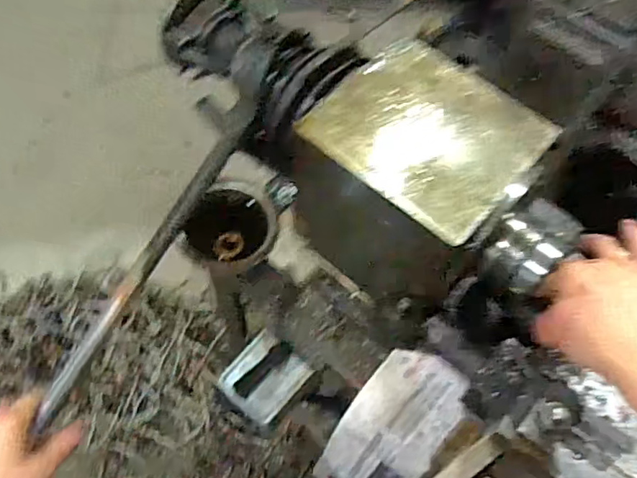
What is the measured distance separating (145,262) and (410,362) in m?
0.33

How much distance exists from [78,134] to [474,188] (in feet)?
6.88

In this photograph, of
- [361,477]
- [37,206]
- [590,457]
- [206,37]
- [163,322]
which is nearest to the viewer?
[590,457]

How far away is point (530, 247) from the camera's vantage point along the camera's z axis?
48.6 cm

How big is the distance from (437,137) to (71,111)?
2048 mm

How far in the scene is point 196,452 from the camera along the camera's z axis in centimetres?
129.0

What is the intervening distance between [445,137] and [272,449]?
3.370 ft

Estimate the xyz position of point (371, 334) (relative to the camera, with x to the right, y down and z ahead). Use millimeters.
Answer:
(66, 119, 693)

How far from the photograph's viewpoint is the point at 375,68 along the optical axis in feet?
1.67

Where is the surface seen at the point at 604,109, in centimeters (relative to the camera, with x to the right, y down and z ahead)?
(33.9, -15.3, 65.6)

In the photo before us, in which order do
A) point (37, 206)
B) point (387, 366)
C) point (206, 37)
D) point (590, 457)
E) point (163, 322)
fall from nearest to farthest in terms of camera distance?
1. point (590, 457)
2. point (206, 37)
3. point (387, 366)
4. point (163, 322)
5. point (37, 206)

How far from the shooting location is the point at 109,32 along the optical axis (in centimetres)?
221.5

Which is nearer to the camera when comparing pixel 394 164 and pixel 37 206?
pixel 394 164

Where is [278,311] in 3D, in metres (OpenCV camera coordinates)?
(-0.052, 0.096, 0.735)

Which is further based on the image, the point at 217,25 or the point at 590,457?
the point at 217,25

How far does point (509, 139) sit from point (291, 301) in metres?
0.37

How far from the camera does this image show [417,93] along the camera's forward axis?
0.49 metres

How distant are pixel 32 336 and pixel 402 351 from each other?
1.00 meters

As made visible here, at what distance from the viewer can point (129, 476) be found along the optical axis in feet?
4.19

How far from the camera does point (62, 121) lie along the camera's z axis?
216.1 cm

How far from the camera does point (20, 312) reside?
4.413ft

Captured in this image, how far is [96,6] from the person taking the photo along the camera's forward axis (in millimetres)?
2165

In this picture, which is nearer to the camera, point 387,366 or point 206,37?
point 206,37
